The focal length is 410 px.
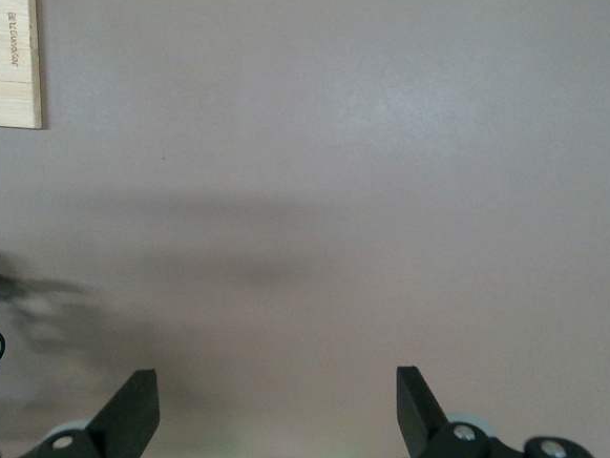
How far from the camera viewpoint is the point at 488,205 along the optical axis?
579 mm

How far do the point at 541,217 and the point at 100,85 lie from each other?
662 millimetres

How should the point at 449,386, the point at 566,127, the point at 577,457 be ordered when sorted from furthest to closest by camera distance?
the point at 449,386, the point at 566,127, the point at 577,457

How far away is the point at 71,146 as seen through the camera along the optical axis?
1.969 feet

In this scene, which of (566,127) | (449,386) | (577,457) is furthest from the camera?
(449,386)

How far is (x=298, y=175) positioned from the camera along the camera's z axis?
58.8cm

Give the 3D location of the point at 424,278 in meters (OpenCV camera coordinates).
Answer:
(0.179, 0.074, 0.606)

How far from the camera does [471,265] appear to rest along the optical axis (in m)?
0.597

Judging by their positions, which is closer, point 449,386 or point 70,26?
point 70,26

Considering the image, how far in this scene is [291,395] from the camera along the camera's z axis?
656 mm

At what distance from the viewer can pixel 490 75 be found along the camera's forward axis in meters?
0.545

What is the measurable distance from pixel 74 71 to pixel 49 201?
7.74 inches

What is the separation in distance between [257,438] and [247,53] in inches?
23.78

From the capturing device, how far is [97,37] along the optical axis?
0.568 meters

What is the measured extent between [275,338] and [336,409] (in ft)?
0.506

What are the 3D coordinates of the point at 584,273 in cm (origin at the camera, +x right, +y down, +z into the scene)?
(40.9, 6.5, 58.9)

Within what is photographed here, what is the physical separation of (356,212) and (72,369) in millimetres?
533

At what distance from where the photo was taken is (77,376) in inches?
26.55

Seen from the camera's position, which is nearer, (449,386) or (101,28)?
(101,28)

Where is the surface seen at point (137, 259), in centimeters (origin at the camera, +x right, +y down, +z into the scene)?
(-26.0, 4.8, 62.8)

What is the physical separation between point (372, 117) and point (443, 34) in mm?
142

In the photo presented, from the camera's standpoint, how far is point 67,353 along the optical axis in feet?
2.187
